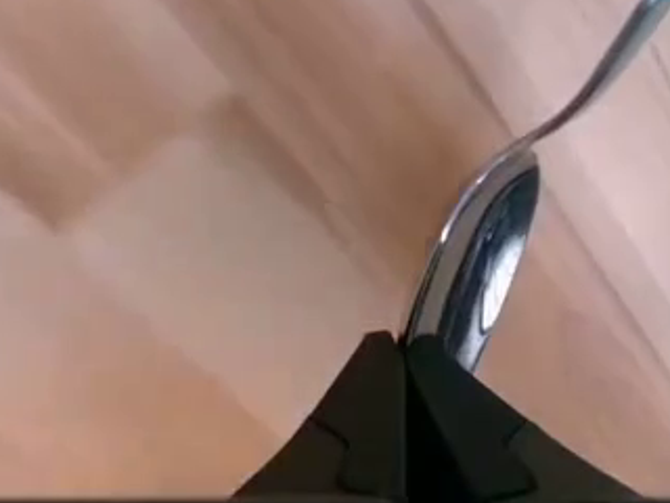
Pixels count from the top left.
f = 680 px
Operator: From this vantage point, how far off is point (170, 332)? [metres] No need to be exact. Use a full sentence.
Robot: Relative to the camera, point (170, 332) sits at a depth of 0.14 metres.
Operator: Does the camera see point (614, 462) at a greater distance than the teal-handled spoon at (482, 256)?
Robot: yes
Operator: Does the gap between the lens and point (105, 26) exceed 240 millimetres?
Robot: no
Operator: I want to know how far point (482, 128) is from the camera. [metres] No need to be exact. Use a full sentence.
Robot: The depth of point (482, 128) is 0.13 metres.
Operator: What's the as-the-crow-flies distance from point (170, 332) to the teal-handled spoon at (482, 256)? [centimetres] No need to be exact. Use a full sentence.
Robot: As the crow flies, point (170, 332) to the teal-handled spoon at (482, 256) is 6 centimetres.
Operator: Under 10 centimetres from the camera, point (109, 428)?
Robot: no
